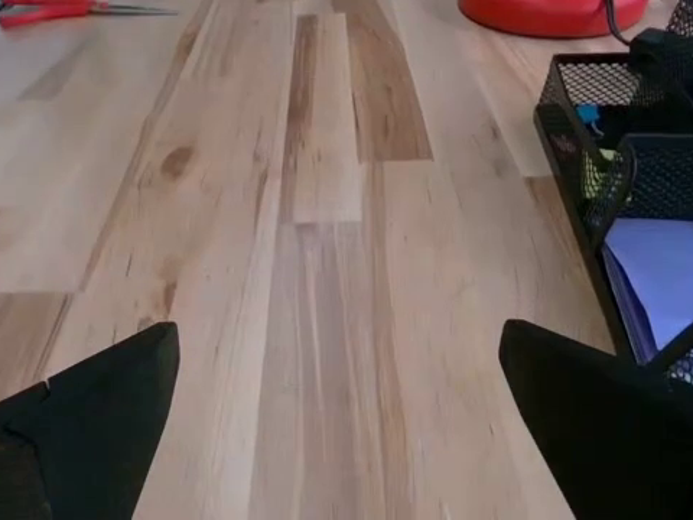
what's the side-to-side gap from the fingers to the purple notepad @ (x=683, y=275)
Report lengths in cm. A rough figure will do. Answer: 14 cm to the right.
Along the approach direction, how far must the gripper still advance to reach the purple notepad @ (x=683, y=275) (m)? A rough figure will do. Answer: Approx. 0.07 m.
